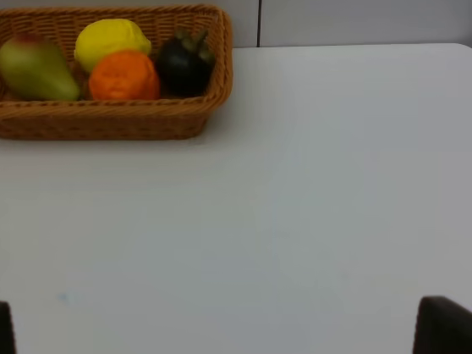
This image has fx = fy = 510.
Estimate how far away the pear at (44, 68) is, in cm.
55.0
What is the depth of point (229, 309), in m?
0.41
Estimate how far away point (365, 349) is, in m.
0.38
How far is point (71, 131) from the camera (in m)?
0.53
